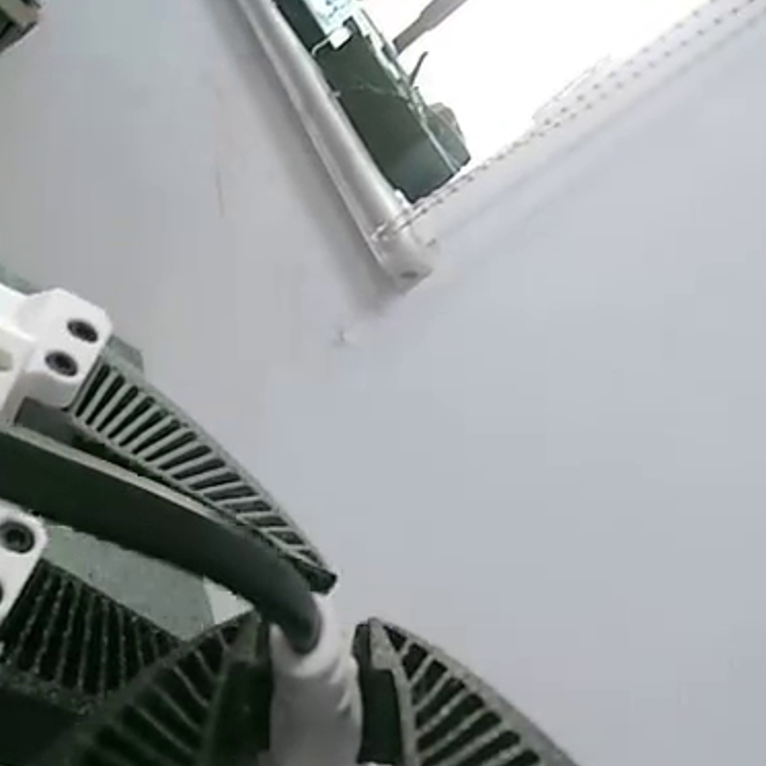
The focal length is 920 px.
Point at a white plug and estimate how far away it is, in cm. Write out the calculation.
Location: (315, 738)
Edge pixels: (272, 723), (362, 723)
Size in pixels = 362 - 272 = 90 px
True size ≈ 1.1 cm
Depth = focal length * true size / size in pixels = 920 * 1.1 / 90 = 11.2 cm
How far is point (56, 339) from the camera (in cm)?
16.2
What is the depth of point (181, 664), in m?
0.11
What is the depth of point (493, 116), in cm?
75.0
